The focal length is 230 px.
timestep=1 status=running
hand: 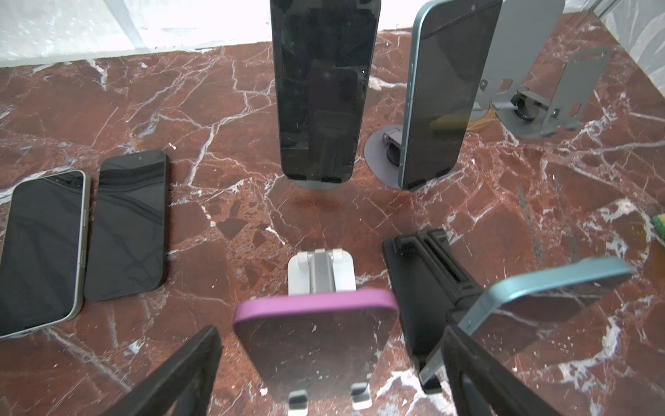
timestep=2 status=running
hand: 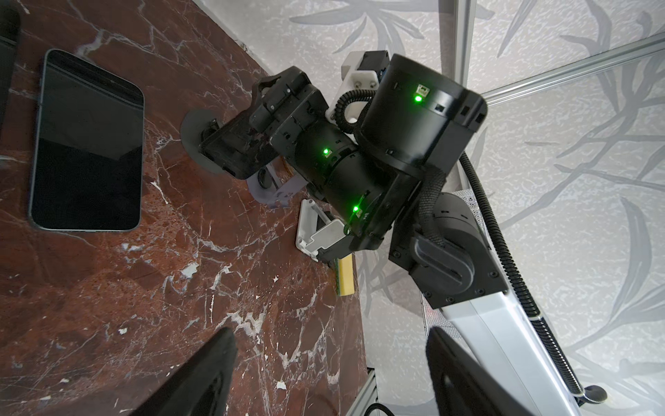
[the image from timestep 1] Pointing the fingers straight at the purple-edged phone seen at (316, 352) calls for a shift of 0 inches left and 1 inch down.
